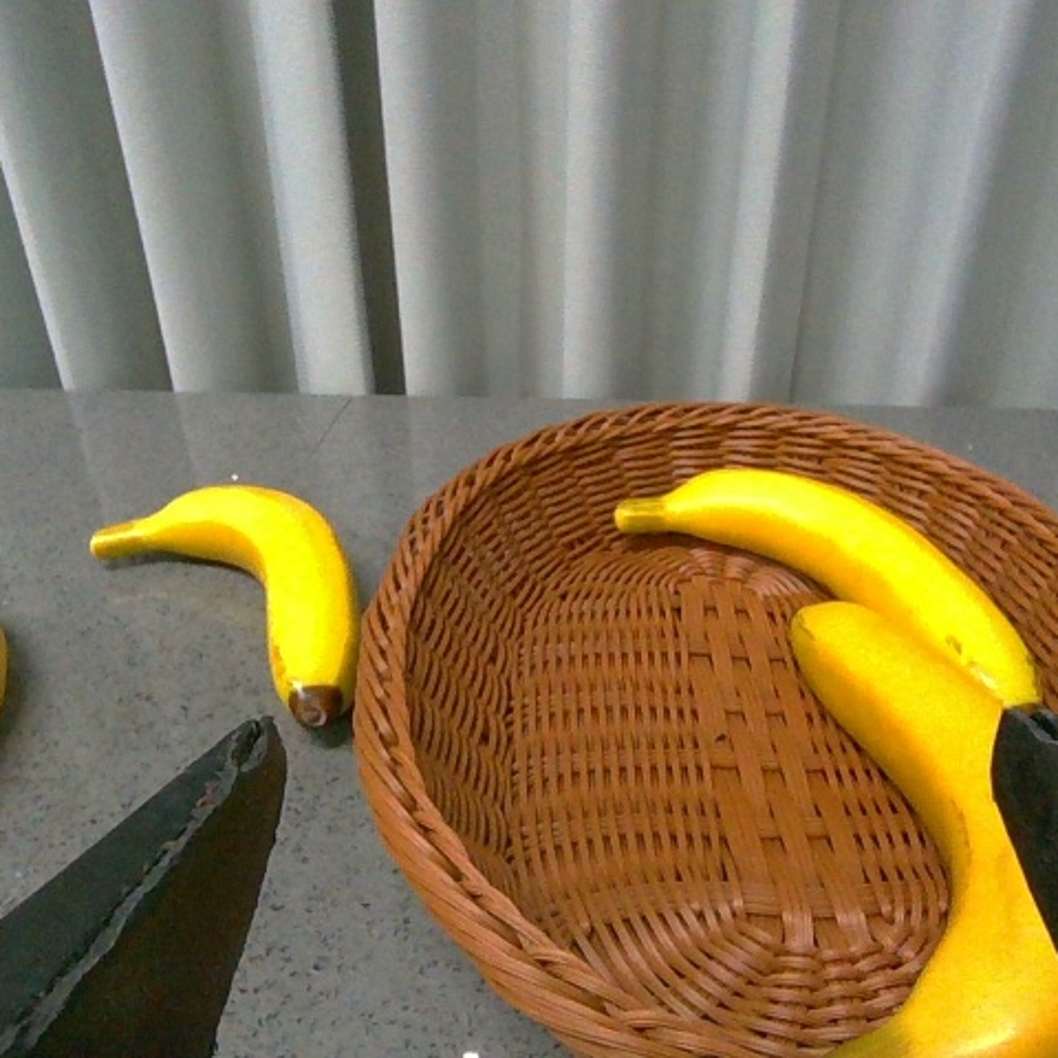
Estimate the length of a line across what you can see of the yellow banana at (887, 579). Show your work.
True span: about 15.8 cm
Endpoints: (680, 486), (1021, 640)
Apparent span = sqrt((1021 - 680)^2 + (640 - 486)^2) = 374 px
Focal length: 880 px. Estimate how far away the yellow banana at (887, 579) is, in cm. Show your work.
Depth = focal length * true span / apparent span = 880 * 15.8 / 374 = 37.2 cm
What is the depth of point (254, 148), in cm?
59.9
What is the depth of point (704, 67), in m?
0.557
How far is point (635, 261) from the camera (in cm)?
61.4
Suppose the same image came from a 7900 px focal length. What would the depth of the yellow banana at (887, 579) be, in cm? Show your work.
Depth = focal length * true span / apparent span = 7900 * 15.8 / 374 = 333.7 cm
